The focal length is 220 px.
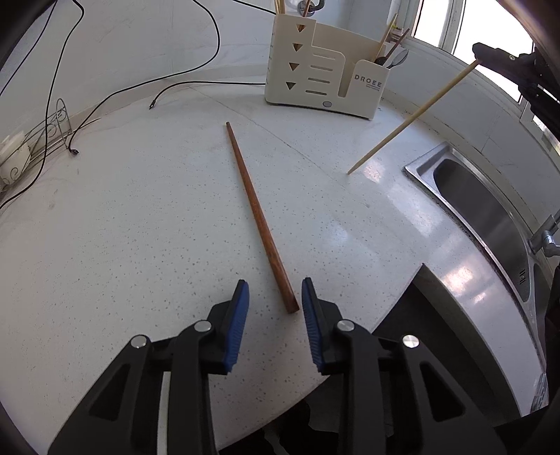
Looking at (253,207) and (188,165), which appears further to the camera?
(188,165)

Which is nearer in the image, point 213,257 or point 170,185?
point 213,257

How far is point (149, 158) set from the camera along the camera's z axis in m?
0.203

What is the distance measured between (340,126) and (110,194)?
0.326 m

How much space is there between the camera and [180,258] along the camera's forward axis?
0.453 ft

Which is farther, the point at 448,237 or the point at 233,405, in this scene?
the point at 448,237

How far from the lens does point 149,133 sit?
23.9 centimetres

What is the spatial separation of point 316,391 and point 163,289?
0.376ft

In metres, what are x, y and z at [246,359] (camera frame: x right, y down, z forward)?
(-0.017, 0.070, 0.106)

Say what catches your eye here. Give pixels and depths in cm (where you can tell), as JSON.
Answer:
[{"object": "utensil holder", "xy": [326, 81], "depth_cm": 28.5}, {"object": "pale chopstick", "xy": [410, 119]}, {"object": "table", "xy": [123, 228], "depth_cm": 14.6}, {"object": "dark chopstick", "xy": [257, 214], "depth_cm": 16.6}]

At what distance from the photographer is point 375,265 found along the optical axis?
0.154 metres

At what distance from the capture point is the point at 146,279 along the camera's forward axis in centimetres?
12.5

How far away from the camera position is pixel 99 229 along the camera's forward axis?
14.1cm

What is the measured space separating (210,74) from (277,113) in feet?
0.928

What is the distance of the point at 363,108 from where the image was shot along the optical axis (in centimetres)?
32.8

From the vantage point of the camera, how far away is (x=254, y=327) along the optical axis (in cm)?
11.8

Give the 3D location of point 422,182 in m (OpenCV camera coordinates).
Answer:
(0.195, -0.071, 0.232)

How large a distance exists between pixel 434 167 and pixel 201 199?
1.290 ft
